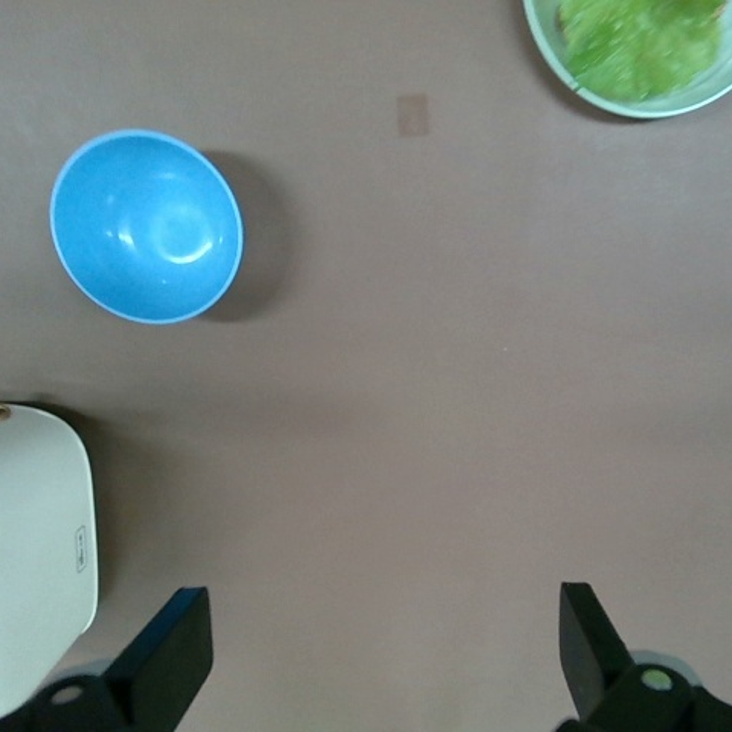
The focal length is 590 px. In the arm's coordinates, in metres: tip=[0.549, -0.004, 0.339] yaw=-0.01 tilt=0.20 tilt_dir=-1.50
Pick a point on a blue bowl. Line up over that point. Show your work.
Blue bowl: pixel (148, 235)
Where the gripper would land: (405, 329)
Error right in the image ≈ -0.199 m
Error up in the image ≈ 0.083 m
Image right, in the arm's axes = (cos(yaw), sin(yaw)) = (cos(-0.01), sin(-0.01)) = (1.000, -0.010)
Image up, in the arm's axes = (-sin(yaw), cos(yaw)) = (0.010, 1.000)
Move = error right · image right + error up · image up = -0.199 · (1.000, -0.010) + 0.083 · (0.010, 1.000) = (-0.198, 0.085) m
Goal = tip + move = (0.549, -0.004) + (-0.198, 0.085) = (0.351, 0.081) m
Distance to move = √((-0.198)² + 0.085²) = 0.215 m
Lined up already (within 0.02 m)? 0.215 ≥ 0.02, so no
